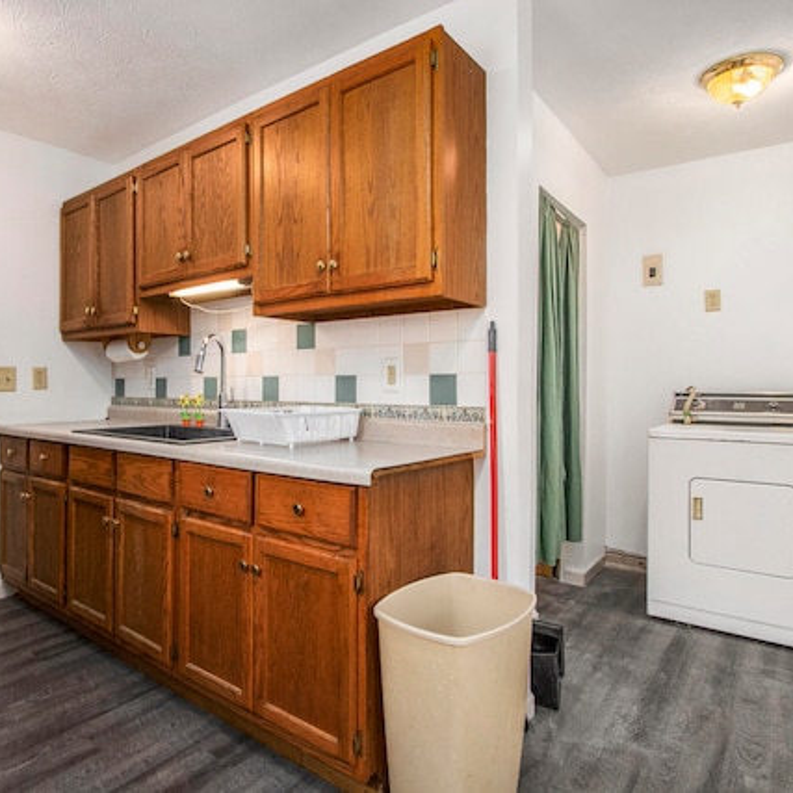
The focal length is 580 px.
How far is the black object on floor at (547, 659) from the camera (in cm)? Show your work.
Edge pixels: (548, 621), (546, 708)
Actual size ≈ 29.3 cm
Apparent size = √((548 − 546)² + (708 − 621)²) = 87 px
Depth = focal length × actual size ÷ apparent size = 580 × 29.3 ÷ 87 = 195.3 cm
